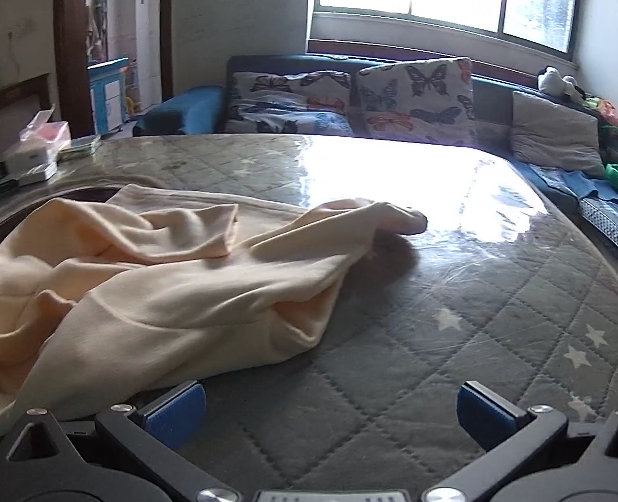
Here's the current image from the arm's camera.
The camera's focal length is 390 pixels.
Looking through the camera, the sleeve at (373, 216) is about 11.9 inches away.
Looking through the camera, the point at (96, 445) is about 2.8 inches away.
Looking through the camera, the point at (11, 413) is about 5.6 inches away.
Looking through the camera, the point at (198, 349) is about 8.1 inches away.
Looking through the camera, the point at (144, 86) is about 154.4 inches away.
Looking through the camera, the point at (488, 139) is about 76.3 inches away.
